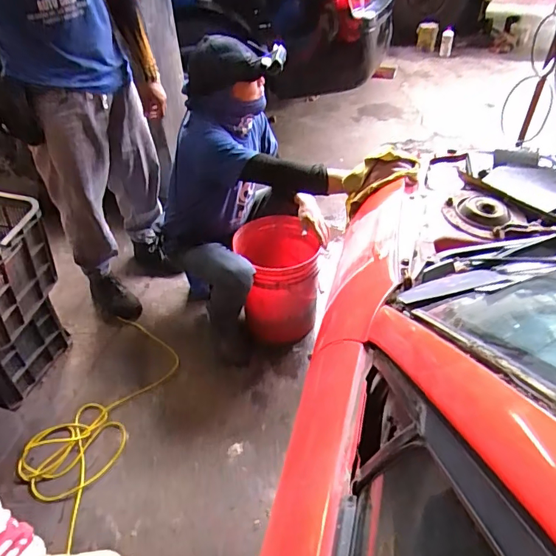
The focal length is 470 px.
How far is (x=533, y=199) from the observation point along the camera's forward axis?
106.5cm

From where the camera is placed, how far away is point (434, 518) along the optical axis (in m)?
0.663

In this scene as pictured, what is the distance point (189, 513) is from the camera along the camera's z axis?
1312 mm

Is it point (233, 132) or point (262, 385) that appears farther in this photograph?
point (262, 385)

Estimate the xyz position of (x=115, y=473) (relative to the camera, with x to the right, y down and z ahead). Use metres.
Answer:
(-0.497, 0.597, 1.423)

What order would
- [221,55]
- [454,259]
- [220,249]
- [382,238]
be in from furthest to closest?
[220,249], [221,55], [382,238], [454,259]

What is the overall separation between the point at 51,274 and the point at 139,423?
23.62 inches

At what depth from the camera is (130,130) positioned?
1.584 m

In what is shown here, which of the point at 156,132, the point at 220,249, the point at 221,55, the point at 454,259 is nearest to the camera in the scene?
the point at 454,259

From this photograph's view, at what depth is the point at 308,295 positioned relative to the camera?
5.289ft

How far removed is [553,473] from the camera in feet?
0.744

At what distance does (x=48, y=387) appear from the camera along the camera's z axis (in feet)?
5.589

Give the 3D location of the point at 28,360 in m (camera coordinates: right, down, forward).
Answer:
(-0.871, 0.288, 1.630)

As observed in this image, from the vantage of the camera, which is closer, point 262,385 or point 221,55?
point 221,55

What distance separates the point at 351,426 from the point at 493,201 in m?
0.666

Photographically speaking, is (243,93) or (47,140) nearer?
(243,93)

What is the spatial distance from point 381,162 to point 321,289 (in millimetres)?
745

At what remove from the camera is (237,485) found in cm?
135.5

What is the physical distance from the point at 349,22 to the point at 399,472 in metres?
2.520

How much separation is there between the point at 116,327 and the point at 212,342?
432 millimetres

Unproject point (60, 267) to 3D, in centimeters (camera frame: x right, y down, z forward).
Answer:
(-104.3, -4.8, 223.6)

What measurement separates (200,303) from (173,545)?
2.864ft

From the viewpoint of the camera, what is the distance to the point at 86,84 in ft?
4.986
